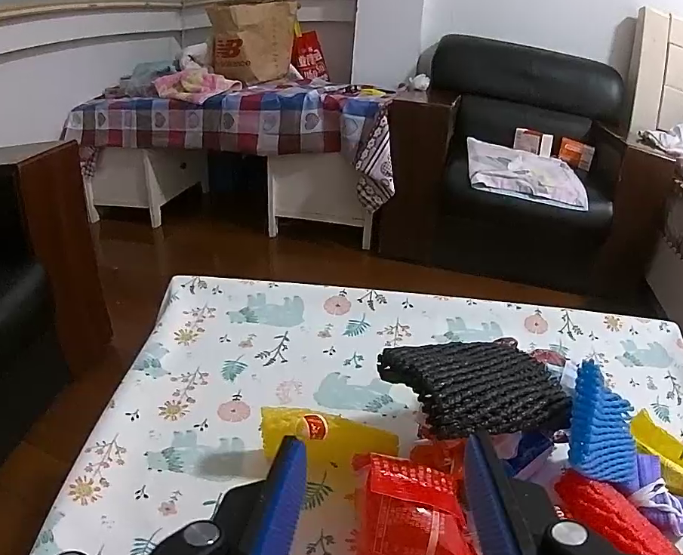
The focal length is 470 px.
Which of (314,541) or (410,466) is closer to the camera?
(410,466)

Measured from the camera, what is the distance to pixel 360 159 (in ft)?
4.546

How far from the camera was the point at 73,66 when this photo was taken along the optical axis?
60.05 inches

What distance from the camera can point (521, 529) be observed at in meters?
0.071

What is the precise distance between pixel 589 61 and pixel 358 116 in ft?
3.529

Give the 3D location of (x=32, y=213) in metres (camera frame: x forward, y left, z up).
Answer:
(0.769, 0.613, 0.143)

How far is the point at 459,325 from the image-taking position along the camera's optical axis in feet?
1.317

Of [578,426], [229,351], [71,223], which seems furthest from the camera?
[71,223]

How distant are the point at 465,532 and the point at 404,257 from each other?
1356 millimetres

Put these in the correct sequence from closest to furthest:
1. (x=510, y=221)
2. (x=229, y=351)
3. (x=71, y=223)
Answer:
1. (x=229, y=351)
2. (x=71, y=223)
3. (x=510, y=221)

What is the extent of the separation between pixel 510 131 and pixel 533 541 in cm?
173.7

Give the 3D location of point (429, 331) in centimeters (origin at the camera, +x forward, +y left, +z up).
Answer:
(39.7, -7.7, -4.6)

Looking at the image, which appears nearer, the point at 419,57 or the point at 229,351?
the point at 229,351

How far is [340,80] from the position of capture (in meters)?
2.012

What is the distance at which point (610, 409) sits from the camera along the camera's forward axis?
227mm

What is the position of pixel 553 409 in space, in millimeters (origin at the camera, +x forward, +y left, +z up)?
(211, -107, -66)

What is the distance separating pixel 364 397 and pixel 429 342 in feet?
0.290

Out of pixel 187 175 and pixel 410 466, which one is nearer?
pixel 410 466

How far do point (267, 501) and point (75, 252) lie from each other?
3.315 feet

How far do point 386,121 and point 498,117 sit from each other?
547 mm

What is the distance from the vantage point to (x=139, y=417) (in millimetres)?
292

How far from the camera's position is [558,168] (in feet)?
4.473

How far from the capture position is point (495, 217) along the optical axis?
1311 mm
